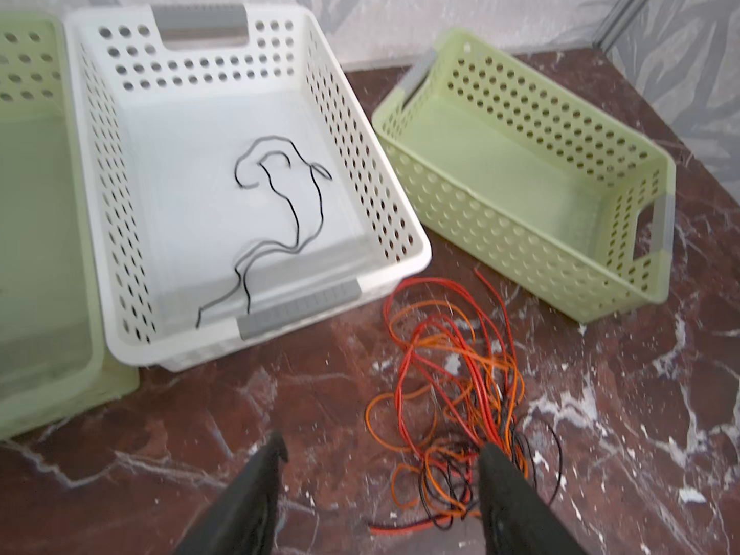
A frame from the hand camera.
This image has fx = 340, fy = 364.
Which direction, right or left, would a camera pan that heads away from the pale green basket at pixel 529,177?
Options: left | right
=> left
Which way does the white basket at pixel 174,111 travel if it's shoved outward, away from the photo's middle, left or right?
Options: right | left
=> left
